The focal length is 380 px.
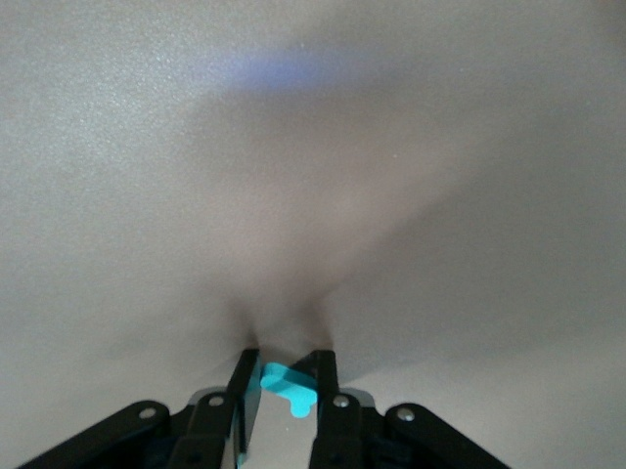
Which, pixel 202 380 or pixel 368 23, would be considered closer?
pixel 368 23

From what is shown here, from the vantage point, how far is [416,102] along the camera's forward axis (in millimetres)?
125

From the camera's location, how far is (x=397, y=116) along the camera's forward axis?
126mm

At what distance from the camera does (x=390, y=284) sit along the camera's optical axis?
0.147 metres

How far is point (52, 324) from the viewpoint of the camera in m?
0.150

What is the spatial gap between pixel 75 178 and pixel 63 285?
0.044 metres

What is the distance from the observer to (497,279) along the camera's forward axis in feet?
0.483

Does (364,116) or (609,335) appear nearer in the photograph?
(364,116)

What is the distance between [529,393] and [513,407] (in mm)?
10

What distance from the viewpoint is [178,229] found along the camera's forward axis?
0.137 metres

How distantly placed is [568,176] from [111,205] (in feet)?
0.537

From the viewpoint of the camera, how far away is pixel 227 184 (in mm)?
132

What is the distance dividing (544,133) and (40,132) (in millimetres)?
171

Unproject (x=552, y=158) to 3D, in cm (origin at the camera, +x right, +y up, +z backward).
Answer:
(8.3, 2.7, -13.2)

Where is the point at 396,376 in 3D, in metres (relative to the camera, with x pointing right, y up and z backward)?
(0.035, -0.060, -0.162)

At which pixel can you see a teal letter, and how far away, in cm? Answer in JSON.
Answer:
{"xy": [290, 387], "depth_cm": 15.1}

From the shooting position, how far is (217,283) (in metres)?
0.145

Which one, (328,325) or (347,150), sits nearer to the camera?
(347,150)
